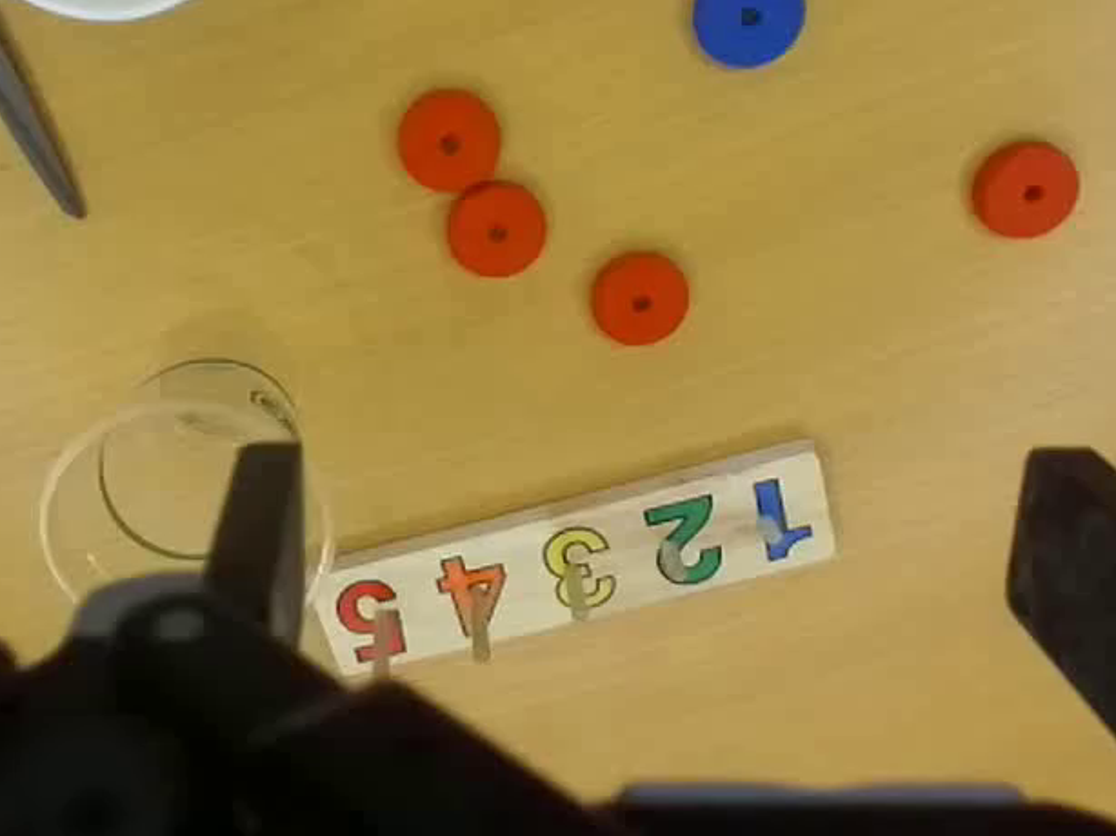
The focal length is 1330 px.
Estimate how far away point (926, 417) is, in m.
0.54
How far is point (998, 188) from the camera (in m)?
0.49
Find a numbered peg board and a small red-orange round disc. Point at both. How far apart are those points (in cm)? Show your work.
Numbered peg board: pixel (693, 531), depth: about 55.3 cm
Small red-orange round disc: pixel (637, 286), depth: about 50.8 cm
Offset in the image plane: about 10.6 cm
Depth offset = 55.3 - 50.8 = 4.5 cm
Straight-line distance = sqrt(offset in the image plane^2 + depth offset^2) = sqrt(10.6^2 + 4.5^2) = 11.5 cm
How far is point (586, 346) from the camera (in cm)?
52.8
